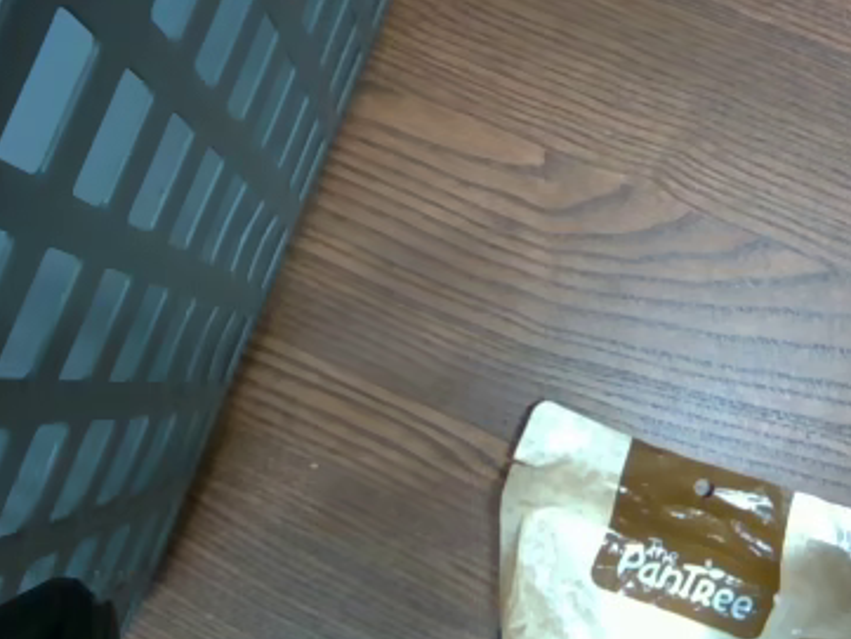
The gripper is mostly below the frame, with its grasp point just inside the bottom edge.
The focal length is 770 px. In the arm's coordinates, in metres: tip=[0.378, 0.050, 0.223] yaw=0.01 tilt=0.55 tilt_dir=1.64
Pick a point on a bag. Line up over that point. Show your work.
Bag: at (694, 567)
Where the gripper would land: (488, 488)
Offset right in the picture: about 0.082 m
Offset up in the picture: about -0.028 m
Picture right, in the arm's axes = (cos(yaw), sin(yaw)) = (cos(0.01), sin(0.01)) = (1.000, 0.010)
Picture up, in the arm's axes = (-sin(yaw), cos(yaw)) = (-0.010, 1.000)
Move = offset right * picture right + offset up * picture up = 0.082 * (1.000, 0.010) + (-0.028) * (-0.010, 1.000) = (0.082, -0.027) m
Goal = tip + move = (0.378, 0.050) + (0.082, -0.027) = (0.460, 0.023) m
Distance to move = sqrt(0.082^2 + (-0.027)^2) = 0.086 m
Lined up already (within 0.02 m)? 0.086 >= 0.02, so no
